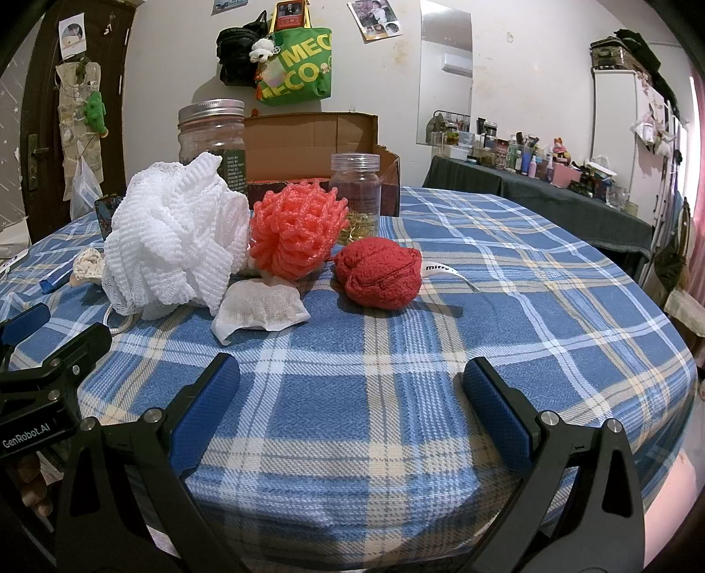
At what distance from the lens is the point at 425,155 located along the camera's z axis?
1271mm

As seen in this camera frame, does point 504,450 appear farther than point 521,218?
No

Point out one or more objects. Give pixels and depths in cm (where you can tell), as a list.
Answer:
- open cardboard box (309,141): 48.4 cm
- coral mesh pouf (298,229)
- small clear jar (355,194)
- red knitted ball (381,271): 13.8 cm
- cluttered side table (542,176)
- big white mesh pouf (176,240)

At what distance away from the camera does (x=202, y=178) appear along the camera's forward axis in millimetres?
124

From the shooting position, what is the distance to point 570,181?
101.6cm

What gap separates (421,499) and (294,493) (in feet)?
0.127

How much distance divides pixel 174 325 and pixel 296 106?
1.347m

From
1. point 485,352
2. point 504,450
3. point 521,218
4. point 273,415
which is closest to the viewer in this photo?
point 504,450

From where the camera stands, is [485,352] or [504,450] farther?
[485,352]

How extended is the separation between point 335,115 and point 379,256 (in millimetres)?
444

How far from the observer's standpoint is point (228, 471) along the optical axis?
6.6 centimetres

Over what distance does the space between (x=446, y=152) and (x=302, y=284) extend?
1322mm

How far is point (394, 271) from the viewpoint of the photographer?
13.6 cm

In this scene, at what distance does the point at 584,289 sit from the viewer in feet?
0.561

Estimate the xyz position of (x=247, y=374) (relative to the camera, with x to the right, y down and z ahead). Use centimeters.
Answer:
(-4.4, 4.0, 10.5)

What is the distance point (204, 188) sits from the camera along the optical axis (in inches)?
4.88

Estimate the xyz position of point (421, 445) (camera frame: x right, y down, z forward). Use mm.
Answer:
(25, 57, 80)

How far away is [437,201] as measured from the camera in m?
0.407
